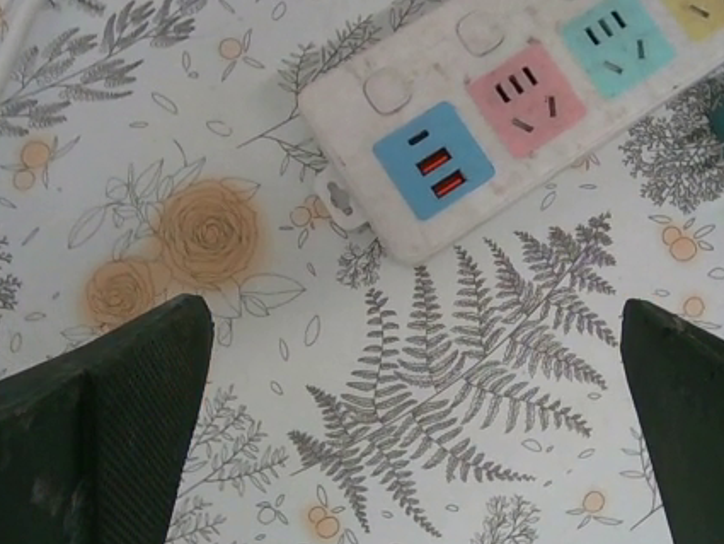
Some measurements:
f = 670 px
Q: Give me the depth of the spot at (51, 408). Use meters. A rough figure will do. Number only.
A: 0.09
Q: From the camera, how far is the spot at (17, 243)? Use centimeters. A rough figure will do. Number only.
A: 28
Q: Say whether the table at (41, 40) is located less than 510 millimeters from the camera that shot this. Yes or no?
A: Yes
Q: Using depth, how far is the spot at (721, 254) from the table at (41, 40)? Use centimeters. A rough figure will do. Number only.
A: 30
